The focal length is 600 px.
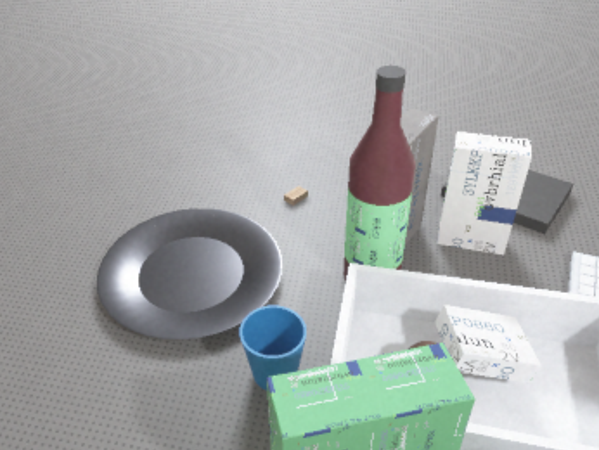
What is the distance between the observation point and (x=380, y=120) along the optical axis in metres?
0.660

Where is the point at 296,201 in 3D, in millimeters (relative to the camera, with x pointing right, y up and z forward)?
(-6, 37, 949)

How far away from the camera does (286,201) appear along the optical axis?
3.130 ft

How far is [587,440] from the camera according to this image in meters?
0.647

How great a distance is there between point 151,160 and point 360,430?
73.6 cm

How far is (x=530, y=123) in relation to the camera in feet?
3.698

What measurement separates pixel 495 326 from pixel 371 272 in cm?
14.8

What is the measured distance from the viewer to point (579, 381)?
0.701 meters

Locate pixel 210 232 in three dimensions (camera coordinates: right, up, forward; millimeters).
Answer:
(-135, -12, 888)

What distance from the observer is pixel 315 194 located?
0.969 meters

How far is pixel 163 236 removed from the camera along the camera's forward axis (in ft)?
2.886

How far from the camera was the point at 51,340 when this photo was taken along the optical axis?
0.740m

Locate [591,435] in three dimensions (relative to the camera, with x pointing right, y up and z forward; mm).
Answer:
(298, -216, 651)

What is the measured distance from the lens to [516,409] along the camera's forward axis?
2.207ft
